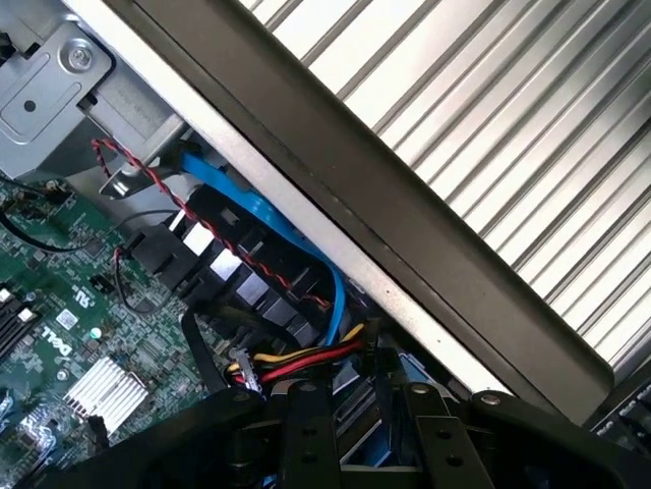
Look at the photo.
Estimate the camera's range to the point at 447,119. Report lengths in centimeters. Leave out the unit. 33.0
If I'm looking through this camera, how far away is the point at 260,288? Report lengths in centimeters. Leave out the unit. 22.5
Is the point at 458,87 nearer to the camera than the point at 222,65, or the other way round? point at 222,65
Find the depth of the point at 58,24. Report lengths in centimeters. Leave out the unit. 21.4
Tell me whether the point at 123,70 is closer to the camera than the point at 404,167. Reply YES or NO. NO
